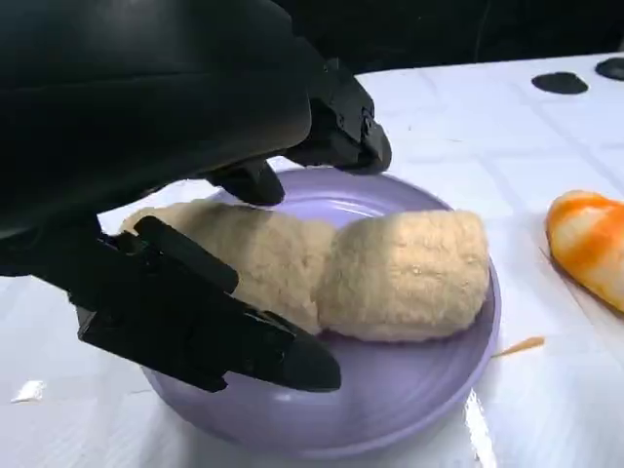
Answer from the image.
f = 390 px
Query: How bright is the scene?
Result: Brightly lit
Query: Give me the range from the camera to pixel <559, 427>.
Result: 17.7 cm
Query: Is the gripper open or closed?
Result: The gripper is open.
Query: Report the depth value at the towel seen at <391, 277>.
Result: 18.0 cm
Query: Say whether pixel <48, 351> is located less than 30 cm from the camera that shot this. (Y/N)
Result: Y
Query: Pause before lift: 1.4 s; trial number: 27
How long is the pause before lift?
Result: The pause before lift is 1.4 s.
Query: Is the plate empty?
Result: No, something is on it
